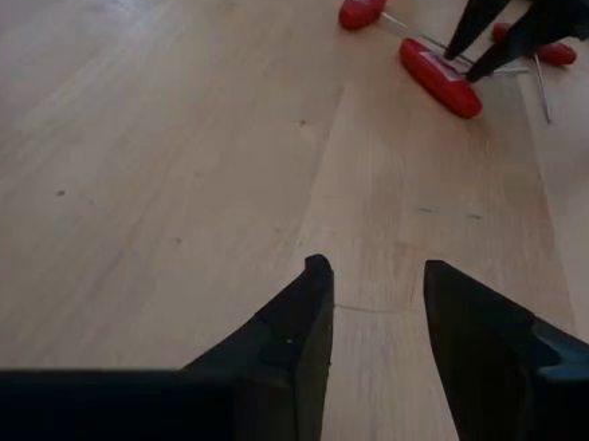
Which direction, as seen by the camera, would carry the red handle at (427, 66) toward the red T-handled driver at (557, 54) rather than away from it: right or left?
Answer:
right
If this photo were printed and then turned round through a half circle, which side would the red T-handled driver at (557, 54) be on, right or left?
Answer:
left
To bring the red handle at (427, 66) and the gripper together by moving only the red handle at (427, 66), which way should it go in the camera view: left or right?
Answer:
left
